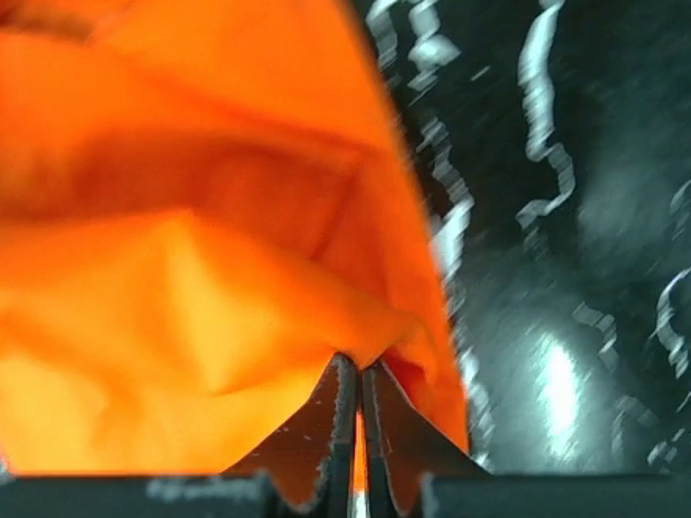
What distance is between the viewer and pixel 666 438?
23.2 cm

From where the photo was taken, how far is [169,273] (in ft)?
0.567

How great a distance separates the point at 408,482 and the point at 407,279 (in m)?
0.149

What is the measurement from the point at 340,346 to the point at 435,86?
0.115 metres

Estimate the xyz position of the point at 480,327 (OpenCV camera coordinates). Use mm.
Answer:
(54, 28, 243)

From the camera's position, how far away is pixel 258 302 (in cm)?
16.3

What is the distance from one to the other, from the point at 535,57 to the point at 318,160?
0.084 m

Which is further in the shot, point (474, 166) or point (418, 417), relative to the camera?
point (474, 166)

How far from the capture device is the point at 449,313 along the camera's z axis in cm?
24.5

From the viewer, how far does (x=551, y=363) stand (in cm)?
23.8

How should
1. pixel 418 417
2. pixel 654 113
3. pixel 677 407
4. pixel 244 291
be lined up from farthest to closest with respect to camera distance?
pixel 677 407 → pixel 654 113 → pixel 244 291 → pixel 418 417

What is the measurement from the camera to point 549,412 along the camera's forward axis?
0.799 ft

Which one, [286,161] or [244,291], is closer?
[244,291]

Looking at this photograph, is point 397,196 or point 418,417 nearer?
point 418,417

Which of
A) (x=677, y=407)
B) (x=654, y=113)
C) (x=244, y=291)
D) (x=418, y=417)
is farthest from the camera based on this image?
(x=677, y=407)

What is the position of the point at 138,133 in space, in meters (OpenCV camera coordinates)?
(-0.077, -0.046, 0.232)

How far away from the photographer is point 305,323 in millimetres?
158

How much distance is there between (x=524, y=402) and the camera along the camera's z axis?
0.806 ft

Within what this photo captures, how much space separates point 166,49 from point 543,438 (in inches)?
8.22

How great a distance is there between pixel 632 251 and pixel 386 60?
113 mm

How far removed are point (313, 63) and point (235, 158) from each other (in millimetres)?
45

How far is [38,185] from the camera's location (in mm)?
246

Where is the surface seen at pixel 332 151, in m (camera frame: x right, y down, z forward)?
(-0.005, -0.038, 0.220)
